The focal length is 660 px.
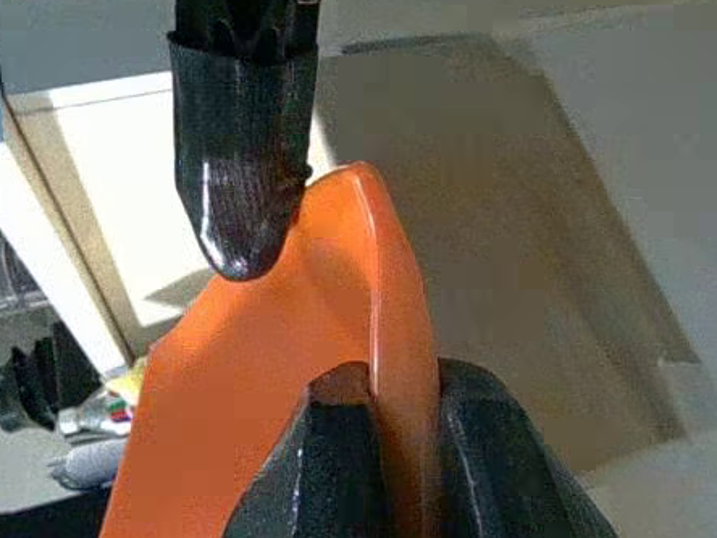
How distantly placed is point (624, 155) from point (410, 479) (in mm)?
504

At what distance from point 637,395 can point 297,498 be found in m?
0.40

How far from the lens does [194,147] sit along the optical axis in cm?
14.5

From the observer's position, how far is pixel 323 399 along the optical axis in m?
0.08

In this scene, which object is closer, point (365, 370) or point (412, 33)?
point (365, 370)

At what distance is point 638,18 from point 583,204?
8.91 inches

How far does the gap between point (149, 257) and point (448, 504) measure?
2.161 ft

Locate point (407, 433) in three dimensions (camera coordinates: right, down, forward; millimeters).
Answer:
(6, 19, 74)

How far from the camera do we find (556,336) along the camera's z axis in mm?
422

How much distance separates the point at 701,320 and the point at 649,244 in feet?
0.21

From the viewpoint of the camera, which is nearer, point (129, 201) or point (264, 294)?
point (264, 294)

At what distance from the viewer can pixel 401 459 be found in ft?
0.24

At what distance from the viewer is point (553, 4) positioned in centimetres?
58.6

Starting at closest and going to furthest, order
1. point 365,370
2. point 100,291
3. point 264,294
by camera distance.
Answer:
1. point 365,370
2. point 264,294
3. point 100,291

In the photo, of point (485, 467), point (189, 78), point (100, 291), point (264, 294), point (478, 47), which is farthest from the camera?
point (100, 291)

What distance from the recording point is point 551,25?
57.3 cm

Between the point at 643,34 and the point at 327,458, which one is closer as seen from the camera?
the point at 327,458

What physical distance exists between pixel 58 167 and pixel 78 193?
0.04 meters

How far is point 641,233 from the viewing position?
48.7 cm

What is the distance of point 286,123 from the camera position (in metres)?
0.14

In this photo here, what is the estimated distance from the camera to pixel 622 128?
53.4 centimetres

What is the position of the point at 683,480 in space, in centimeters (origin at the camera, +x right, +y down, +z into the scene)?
(20.1, 13.1, 40.0)

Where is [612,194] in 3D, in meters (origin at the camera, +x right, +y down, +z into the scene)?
(0.190, -0.055, 0.498)
